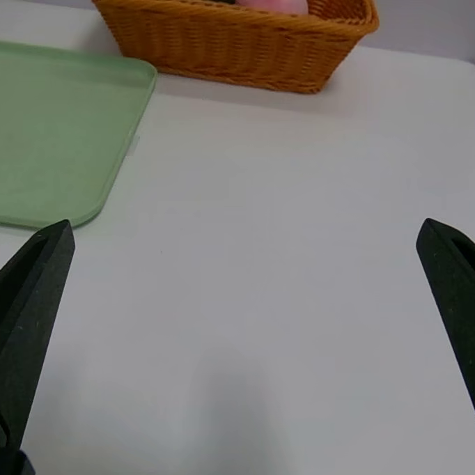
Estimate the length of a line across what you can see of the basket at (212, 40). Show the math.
True span ≈ 24.1 cm
Edge pixels: (119, 46), (354, 46)
Span in pixels = 354 − 119 = 235 px
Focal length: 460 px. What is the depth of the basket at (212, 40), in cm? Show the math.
Distance from the camera = focal length × true span / span in pixels = 460 × 24.1 / 235 = 47.2 cm
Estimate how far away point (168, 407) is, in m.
0.234
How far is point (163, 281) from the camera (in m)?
0.293
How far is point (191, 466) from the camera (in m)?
0.214
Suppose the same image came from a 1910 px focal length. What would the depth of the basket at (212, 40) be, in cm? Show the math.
Distance from the camera = focal length × true span / span in pixels = 1910 × 24.1 / 235 = 195.9 cm
